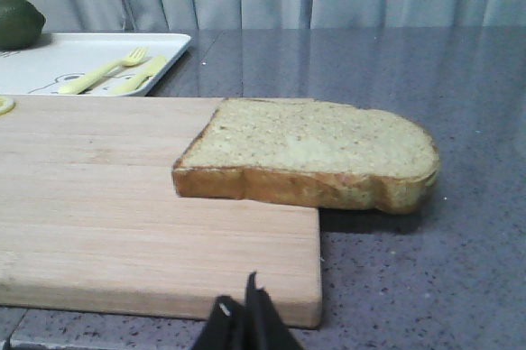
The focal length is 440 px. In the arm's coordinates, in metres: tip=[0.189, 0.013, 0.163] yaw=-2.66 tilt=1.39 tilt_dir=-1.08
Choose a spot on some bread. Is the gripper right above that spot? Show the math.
Bread: at (309, 151)
Going straight down, the gripper lands: below the picture
Error right in the picture ≈ 0.038 m
Error up in the picture ≈ 0.151 m
Picture right, in the arm's axes = (cos(yaw), sin(yaw)) = (cos(-2.66), sin(-2.66)) = (-0.886, -0.463)
Picture up, in the arm's axes = (-sin(yaw), cos(yaw)) = (0.463, -0.886)
Move = error right × picture right + error up × picture up = 0.038 × (-0.886, -0.463) + 0.151 × (0.463, -0.886) = (0.036, -0.151) m
New position = tip + move = (0.189, 0.013) + (0.036, -0.151) = (0.225, -0.138) m
Distance to move = √(0.036² + (-0.151)²) = 0.155 m
Lined up (within 0.02 m)? 0.155 ≥ 0.02, so no
